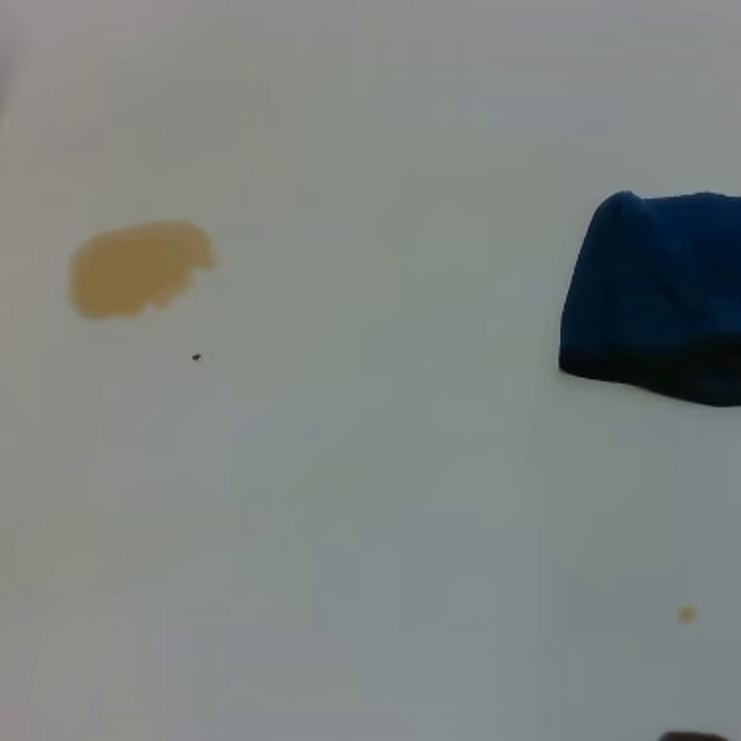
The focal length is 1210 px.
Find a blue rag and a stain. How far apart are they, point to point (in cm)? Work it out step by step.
Blue rag: pixel (690, 287), depth ≈ 60.3 cm
Stain: pixel (130, 269), depth ≈ 62.3 cm
Gap across the image ≈ 28.4 cm
Depth gap = 62.3 - 60.3 = 2.0 cm
Total distance = sqrt(gap across the image^2 + depth gap^2) = sqrt(28.4^2 + 2.0^2) = 28.5 cm
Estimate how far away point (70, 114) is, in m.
0.686
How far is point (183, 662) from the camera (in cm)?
50.3
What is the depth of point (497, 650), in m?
0.506
